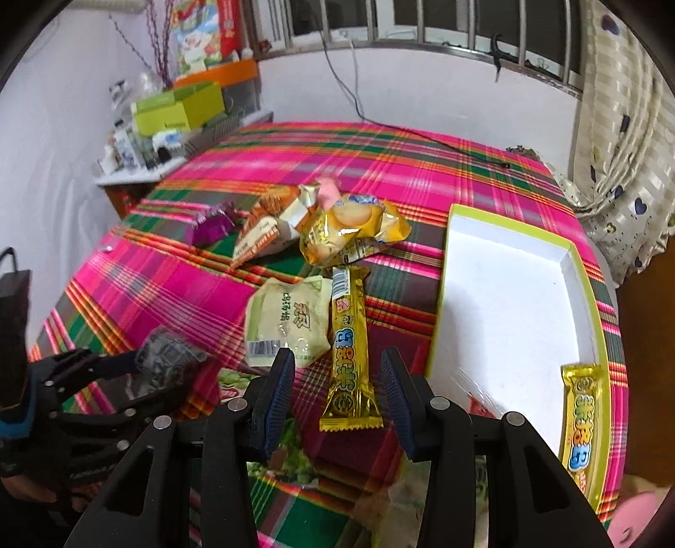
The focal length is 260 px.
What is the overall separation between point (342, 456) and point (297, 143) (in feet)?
1.627

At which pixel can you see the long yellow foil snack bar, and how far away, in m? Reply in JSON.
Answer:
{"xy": [349, 350], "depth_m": 0.156}

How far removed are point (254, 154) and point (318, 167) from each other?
0.167 metres

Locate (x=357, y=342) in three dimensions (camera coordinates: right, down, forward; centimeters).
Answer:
(1.3, 3.4, 15.8)

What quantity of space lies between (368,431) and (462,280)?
0.481 ft

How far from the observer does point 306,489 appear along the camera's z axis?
0.402ft

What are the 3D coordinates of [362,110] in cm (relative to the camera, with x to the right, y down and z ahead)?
(7.8, -54.2, 66.2)

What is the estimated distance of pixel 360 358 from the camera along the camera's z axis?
15.2cm

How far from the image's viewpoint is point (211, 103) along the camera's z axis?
0.511m

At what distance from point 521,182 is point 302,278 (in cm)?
39.6

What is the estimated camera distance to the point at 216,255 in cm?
25.7

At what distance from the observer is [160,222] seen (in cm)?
32.0

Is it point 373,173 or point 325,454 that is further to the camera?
point 373,173

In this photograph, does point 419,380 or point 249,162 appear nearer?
point 419,380

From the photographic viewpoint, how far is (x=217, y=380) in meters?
0.172

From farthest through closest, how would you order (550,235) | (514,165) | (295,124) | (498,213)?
(295,124)
(514,165)
(498,213)
(550,235)

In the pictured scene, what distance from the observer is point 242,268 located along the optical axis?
0.241 meters

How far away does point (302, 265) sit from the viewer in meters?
0.236
